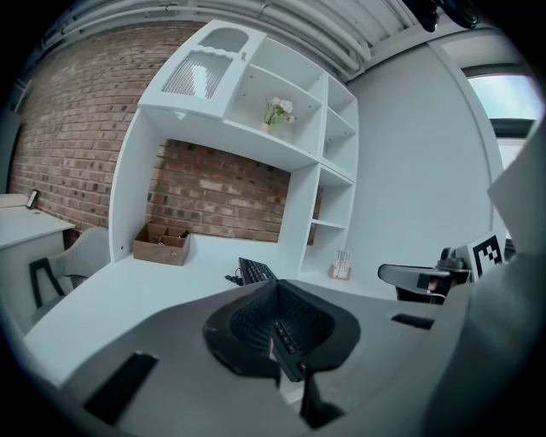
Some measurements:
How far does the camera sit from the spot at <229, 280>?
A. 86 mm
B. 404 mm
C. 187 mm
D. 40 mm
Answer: B
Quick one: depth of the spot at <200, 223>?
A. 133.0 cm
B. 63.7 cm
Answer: B
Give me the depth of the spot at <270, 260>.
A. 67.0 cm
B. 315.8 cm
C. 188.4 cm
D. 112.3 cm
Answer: A
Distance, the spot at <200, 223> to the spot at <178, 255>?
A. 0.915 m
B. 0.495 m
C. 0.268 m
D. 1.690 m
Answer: C
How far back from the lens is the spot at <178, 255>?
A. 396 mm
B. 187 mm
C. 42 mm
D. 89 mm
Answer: A
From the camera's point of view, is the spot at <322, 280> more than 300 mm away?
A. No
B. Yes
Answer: B
